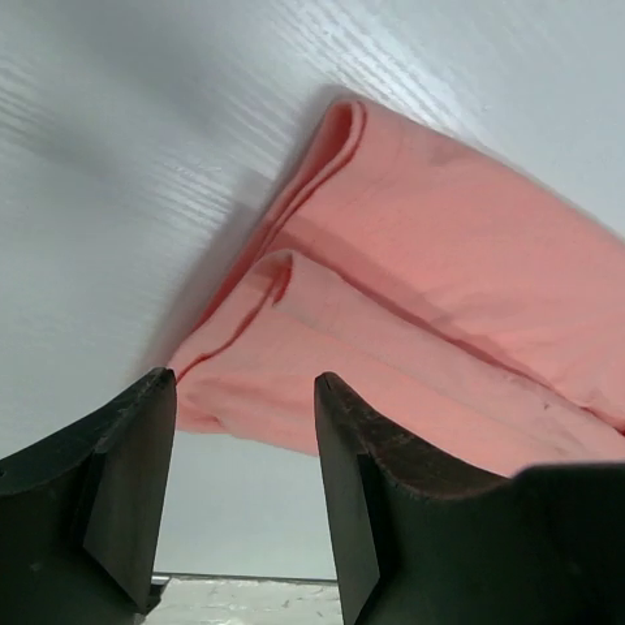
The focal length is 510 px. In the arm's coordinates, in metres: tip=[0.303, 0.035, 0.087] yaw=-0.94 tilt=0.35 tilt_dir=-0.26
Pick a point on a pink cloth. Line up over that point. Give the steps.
Pink cloth: pixel (412, 270)
Where the gripper would land: (201, 247)
Gap right in the picture ≈ 0.096 m
Gap up in the picture ≈ -0.025 m
Picture right, in the arm's axes = (cos(yaw), sin(yaw)) = (cos(-0.94), sin(-0.94)) = (0.590, -0.808)
Picture up, in the arm's axes = (-sin(yaw), cos(yaw)) = (0.808, 0.590)
Move = gap right × picture right + gap up × picture up = 0.096 × (0.590, -0.808) + (-0.025) × (0.808, 0.590) = (0.036, -0.092) m
Goal = tip + move = (0.303, 0.035) + (0.036, -0.092) = (0.339, -0.057) m
Length of the move = √(0.036² + (-0.092)²) = 0.099 m
Lined up to begin with (within 0.02 m)? 0.099 ≥ 0.02, so no
